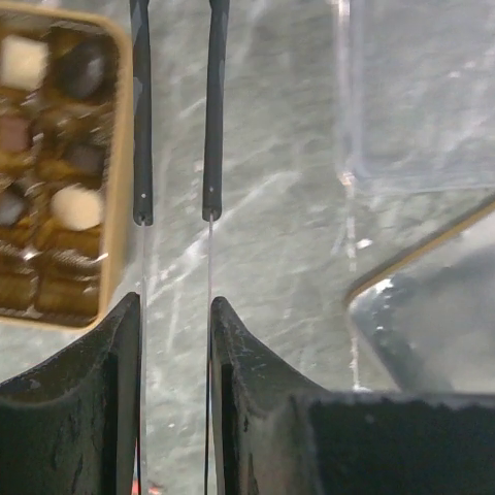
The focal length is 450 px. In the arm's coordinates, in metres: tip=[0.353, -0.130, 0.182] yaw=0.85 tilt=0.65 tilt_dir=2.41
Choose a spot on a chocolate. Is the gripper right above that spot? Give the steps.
Chocolate: pixel (81, 66)
Going straight down, the gripper lands at: (188, 218)
Offset right in the picture ≈ -0.061 m
Offset up in the picture ≈ 0.093 m
Picture right, in the arm's axes = (cos(yaw), sin(yaw)) = (cos(0.85), sin(0.85)) = (0.660, 0.751)
Picture up, in the arm's axes = (-sin(yaw), cos(yaw)) = (-0.751, 0.660)
Move = offset right × picture right + offset up × picture up = -0.061 × (0.660, 0.751) + 0.093 × (-0.751, 0.660) = (-0.110, 0.016) m
Target = tip + move = (0.353, -0.130) + (-0.110, 0.016) = (0.243, -0.114) m
Length of the move = √((-0.110)² + 0.016²) = 0.111 m
Lined up (within 0.02 m)? 0.111 ≥ 0.02, so no
